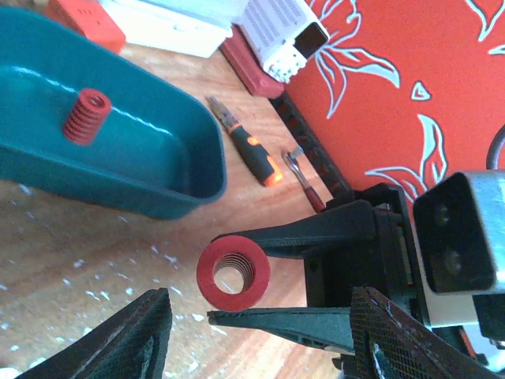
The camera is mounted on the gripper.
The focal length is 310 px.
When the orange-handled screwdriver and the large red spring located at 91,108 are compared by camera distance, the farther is the orange-handled screwdriver.
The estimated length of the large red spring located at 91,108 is 2.3 inches.
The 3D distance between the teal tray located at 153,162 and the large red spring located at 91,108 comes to 4.0 inches.
